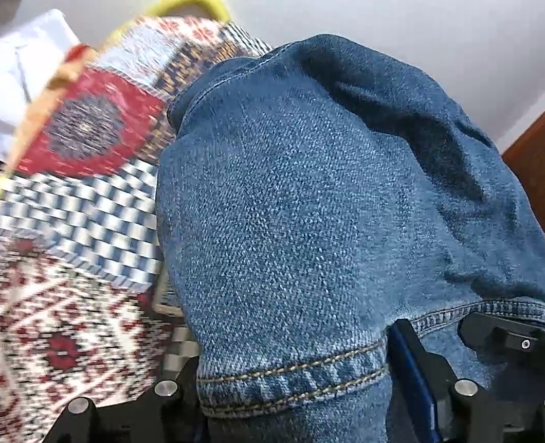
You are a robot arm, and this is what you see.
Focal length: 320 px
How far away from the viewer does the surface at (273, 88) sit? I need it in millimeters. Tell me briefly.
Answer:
About 117 millimetres from the camera.
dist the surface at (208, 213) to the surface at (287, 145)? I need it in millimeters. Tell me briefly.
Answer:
Approximately 34 millimetres.
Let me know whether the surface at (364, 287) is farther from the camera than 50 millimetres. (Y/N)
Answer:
Y
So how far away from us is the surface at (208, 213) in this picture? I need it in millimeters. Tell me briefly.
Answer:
Roughly 98 millimetres.
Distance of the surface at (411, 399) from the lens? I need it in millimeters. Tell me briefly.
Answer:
77 millimetres, roughly.
